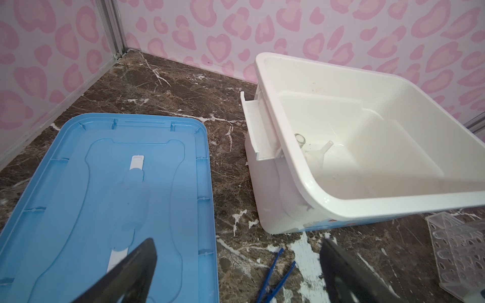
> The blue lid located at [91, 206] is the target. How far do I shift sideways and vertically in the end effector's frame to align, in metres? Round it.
0.20 m left and 0.09 m down
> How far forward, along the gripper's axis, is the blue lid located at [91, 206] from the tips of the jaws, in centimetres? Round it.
around 13 cm
